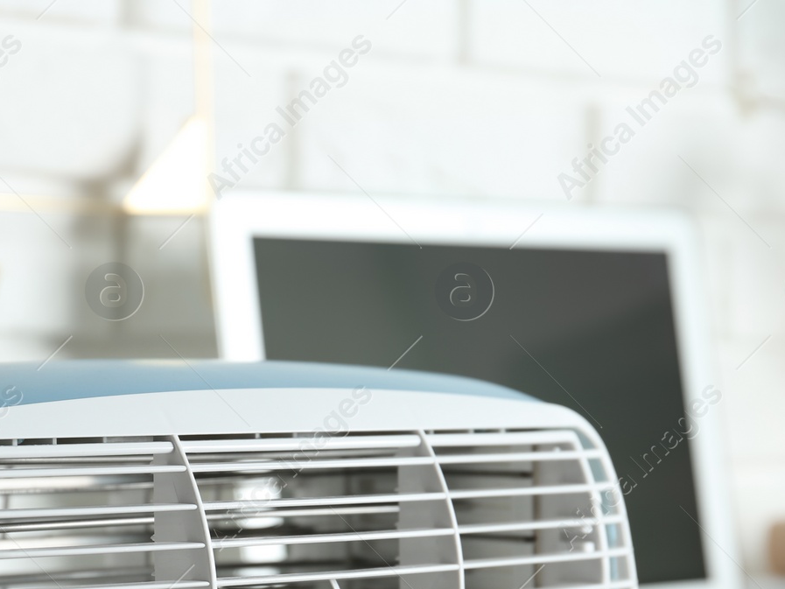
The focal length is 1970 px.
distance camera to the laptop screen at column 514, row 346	108.0 centimeters
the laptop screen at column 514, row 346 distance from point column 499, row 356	1.3 centimeters
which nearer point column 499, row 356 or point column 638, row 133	point column 499, row 356
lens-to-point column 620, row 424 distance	111.4 centimeters
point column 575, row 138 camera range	121.7 centimeters
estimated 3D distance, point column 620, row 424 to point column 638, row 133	23.0 centimeters
